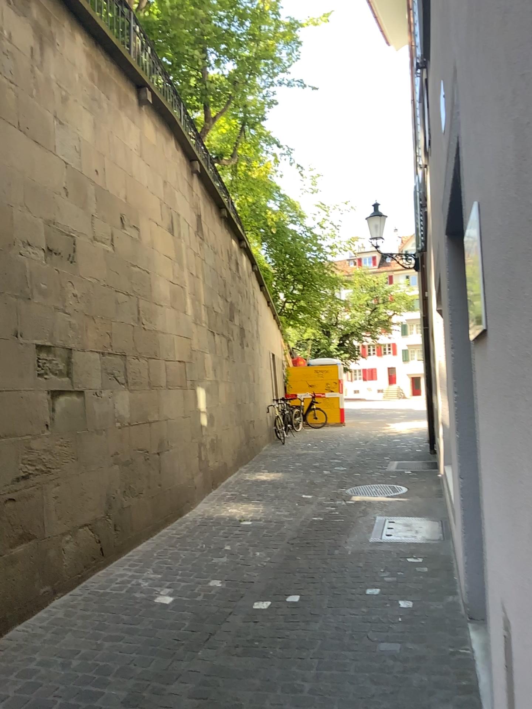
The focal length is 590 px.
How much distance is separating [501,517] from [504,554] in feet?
0.22

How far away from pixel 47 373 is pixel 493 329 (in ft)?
11.3

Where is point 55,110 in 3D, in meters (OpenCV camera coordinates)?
(-1.62, -1.85, 4.54)

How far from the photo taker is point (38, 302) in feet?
12.9

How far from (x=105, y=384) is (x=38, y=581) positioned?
159cm

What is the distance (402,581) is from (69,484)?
2.33m

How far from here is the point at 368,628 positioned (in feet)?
10.4

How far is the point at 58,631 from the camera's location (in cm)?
333

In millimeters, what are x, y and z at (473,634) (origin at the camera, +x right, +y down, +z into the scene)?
(1029, 1403, 2945)

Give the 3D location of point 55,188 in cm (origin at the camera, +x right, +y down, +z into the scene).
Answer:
(-154, -120, 431)

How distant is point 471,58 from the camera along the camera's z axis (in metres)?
1.32

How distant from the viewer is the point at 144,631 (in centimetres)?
331

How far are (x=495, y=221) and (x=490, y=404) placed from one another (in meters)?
0.36

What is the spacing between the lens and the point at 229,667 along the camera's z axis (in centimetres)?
285

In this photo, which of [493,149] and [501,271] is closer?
[501,271]

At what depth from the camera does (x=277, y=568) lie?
4270 millimetres

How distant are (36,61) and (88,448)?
2.85 meters

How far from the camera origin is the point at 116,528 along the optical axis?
185 inches

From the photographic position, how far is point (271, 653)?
2959 millimetres
